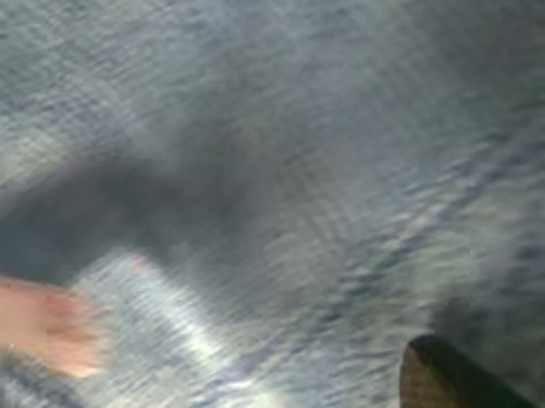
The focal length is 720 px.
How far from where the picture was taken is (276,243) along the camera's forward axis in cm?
11.1

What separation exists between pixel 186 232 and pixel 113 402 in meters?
0.037

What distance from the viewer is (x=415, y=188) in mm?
97

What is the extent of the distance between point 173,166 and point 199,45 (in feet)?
0.067

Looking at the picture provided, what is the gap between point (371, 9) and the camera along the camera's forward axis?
91 mm

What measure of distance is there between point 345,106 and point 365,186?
0.011 metres

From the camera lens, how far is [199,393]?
12.6 cm

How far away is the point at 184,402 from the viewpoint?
0.128 metres

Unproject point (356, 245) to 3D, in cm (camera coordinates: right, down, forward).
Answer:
(1.1, 0.6, 10.5)

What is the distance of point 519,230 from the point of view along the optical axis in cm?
9.3

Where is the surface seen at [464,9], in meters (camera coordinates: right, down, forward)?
(0.022, -0.023, 0.086)

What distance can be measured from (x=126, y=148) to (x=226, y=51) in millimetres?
24

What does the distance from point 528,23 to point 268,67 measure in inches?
1.36

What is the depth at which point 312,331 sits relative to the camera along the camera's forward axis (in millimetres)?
113

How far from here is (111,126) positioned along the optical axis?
0.373ft

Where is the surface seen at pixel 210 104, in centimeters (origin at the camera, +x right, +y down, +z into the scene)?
(-1.0, -1.5, 10.7)

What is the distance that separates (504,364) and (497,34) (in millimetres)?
43

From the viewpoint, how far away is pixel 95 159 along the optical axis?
4.59 inches
